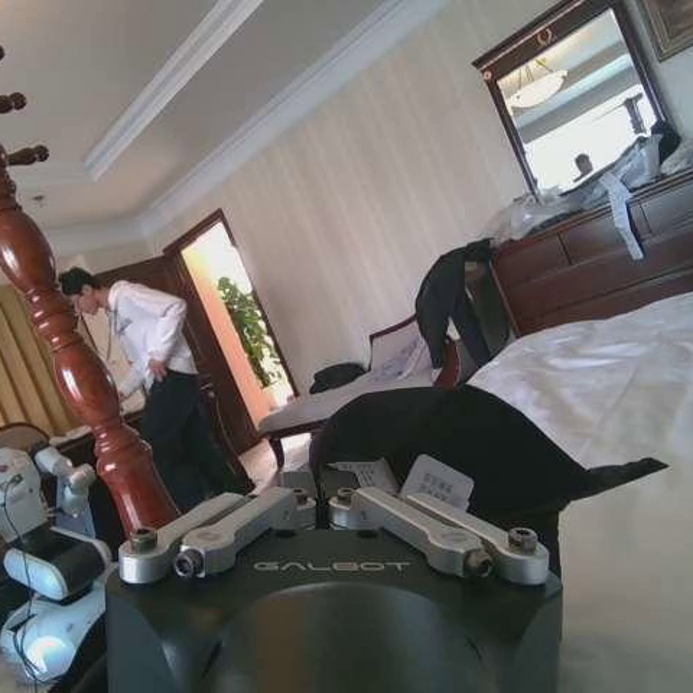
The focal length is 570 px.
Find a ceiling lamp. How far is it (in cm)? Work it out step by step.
Location: (543, 87)
Edge pixels: (518, 80), (553, 94)
Span in pixels = sqrt((553 - 518)^2 + (94 - 80)^2) = 38 px
Real span ≈ 20.0 cm
Distance from the camera = focal length * real span / span in pixels = 570 * 20.0 / 38 = 300.0 cm
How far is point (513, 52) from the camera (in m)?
3.03
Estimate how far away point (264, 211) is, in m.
4.56
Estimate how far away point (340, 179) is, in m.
4.02
